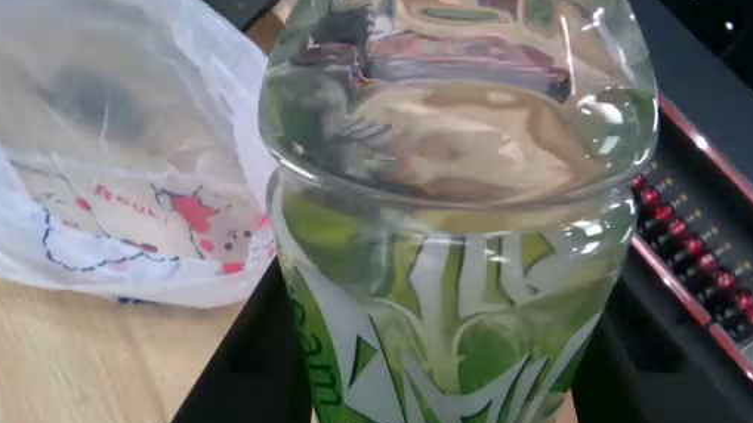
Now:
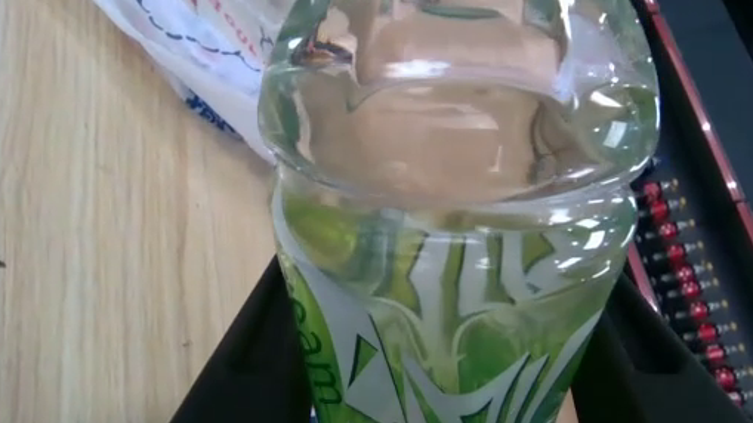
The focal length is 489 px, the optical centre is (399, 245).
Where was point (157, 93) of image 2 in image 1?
[94, 311]
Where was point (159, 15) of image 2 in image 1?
[69, 259]
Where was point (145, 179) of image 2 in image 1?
[116, 388]
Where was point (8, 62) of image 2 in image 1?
out of view
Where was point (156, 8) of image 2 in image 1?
[64, 255]
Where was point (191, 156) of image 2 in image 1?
[142, 343]
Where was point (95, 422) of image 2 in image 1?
out of view
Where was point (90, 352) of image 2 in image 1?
out of view
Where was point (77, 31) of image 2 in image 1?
[15, 306]
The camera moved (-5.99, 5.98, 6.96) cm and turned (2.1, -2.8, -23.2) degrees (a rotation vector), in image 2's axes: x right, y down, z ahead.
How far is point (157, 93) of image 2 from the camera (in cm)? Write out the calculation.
In image 1: (94, 311)
Lens distortion: small
Without the rotation = (94, 311) rotated by (-2.1, 2.8, 23.2) degrees = (121, 209)
Parallax in y = 209 − 93 = 116 px
Pixels from centre = 209 − 245 = -36 px
Depth = (focal length × move down − pixels from centre × move ahead) ÷ parallax = (489 × 5.98 − (-36) × 6.96) ÷ 116 = (2924.22 − (-250.56)) ÷ 116 = 3174.78 ÷ 116 = 27.4 cm
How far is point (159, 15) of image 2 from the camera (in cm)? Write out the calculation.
In image 1: (69, 259)
Lens distortion: small
Without the rotation = (69, 259) rotated by (-2.1, 2.8, 23.2) degrees = (120, 154)
Parallax in y = 154 − 15 = 139 px
Pixels from centre = 154 − 245 = -91 px
Depth = (focal length × move down − pixels from centre × move ahead) ÷ parallax = (489 × 5.98 − (-91) × 6.96) ÷ 139 = (2924.22 − (-633.36)) ÷ 139 = 3557.58 ÷ 139 = 25.6 cm
